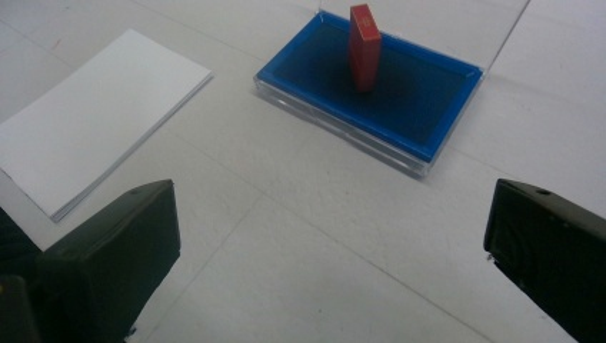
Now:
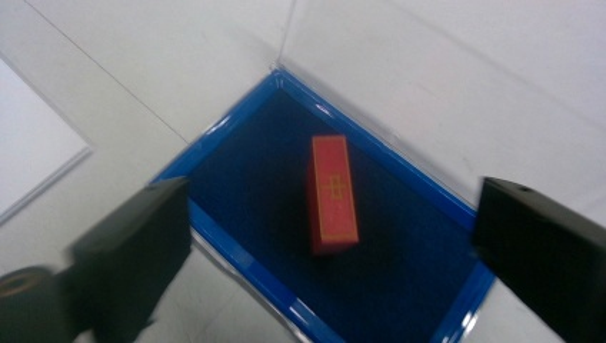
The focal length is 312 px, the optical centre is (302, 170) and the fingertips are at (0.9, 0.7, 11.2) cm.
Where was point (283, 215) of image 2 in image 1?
[336, 77]
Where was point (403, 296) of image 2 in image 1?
[418, 104]
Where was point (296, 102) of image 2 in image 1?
[335, 27]
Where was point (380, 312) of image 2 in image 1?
[405, 112]
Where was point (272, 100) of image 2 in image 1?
[319, 29]
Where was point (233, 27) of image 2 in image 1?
[285, 3]
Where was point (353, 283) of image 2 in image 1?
[385, 102]
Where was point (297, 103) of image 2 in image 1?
[336, 28]
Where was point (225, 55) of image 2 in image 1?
[283, 18]
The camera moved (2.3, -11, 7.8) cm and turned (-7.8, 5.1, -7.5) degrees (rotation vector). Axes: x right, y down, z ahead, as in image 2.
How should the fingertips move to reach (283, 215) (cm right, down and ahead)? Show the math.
In image 1: (336, 77)
Lens distortion: small
Corrected for the turn = (336, 77) rotated by (7.8, -5.1, 7.5) degrees = (324, 33)
Parallax in y = 33 − 215 = -182 px
Pixels from centre = 33 − 170 = -137 px
Depth = (focal length × move down − pixels from centre × move ahead) ÷ parallax = (312 × (-11) − (-137) × 7.8) ÷ (-182) = (-3432 − (-1068.6)) ÷ (-182) = -2363.4 ÷ (-182) = 13.0 cm
Right of the camera = (x − centre x) × depth ÷ focal length = (283 − 302) × 13.0 ÷ 312 = -0.8 cm
Down from the camera = (y − centre y) × depth ÷ focal length = (215 − 170) × 13.0 ÷ 312 = 1.9 cm
From the fingertips = (right, down, depth) − fingertips = (-0.8, 1.9, 13.0) − (0.9, 0.7, 11.2) = (-1.7, 1.2, 1.8) cm
Between the fingers? maybe
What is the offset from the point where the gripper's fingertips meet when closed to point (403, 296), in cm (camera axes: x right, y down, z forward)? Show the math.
In image 1: (418, 104)
Lens distortion: small
Corrected for the turn = (418, 104) rotated by (7.8, -5.1, 7.5) degrees = (401, 75)
Parallax in y = 75 − 296 = -221 px
Pixels from centre = 75 − 170 = -95 px
Depth = (focal length × move down − pixels from centre × move ahead) ÷ parallax = (312 × (-11) − (-95) × 7.8) ÷ (-221) = (-3432 − (-741)) ÷ (-221) = -2691 ÷ (-221) = 12.2 cm
Right of the camera = (x − centre x) × depth ÷ focal length = (403 − 302) × 12.2 ÷ 312 = 3.9 cm
Down from the camera = (y − centre y) × depth ÷ focal length = (296 − 170) × 12.2 ÷ 312 = 4.9 cm
From the fingertips = (right, down, depth) − fingertips = (3.9, 4.9, 12.2) − (0.9, 0.7, 11.2) = (3.0, 4.2, 1.0) cm
Between the fingers? no
